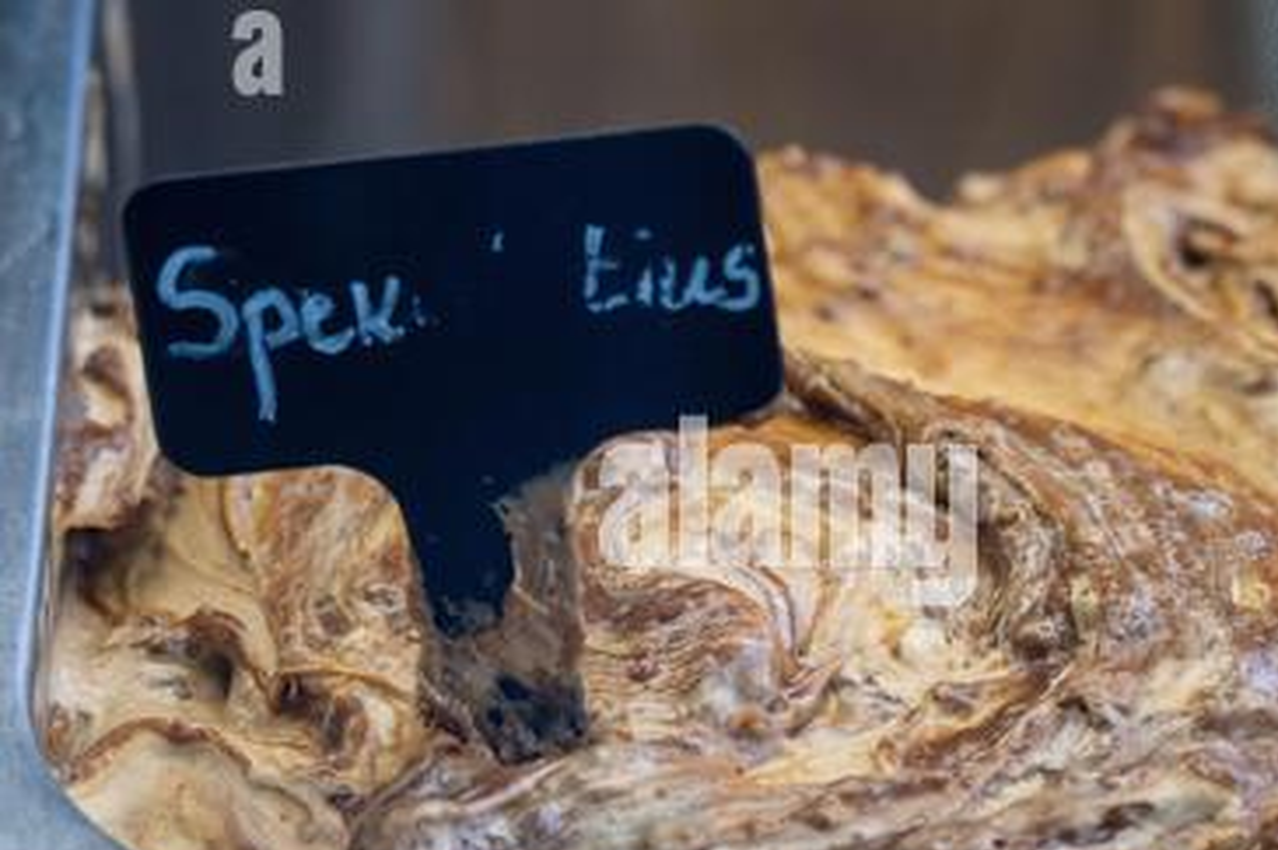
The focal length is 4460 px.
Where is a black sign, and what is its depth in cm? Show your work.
Pixel: (456, 323)
Opposite edges: (148, 351), (765, 288)
Apparent span = sqrt((765 - 148)^2 + (351 - 288)^2) = 620 px
Real span: about 6.6 cm
Depth = focal length * real span / apparent span = 4460 * 6.6 / 620 = 47.5 cm
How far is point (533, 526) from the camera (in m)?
0.490
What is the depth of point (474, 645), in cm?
49.7
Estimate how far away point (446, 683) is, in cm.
49.8
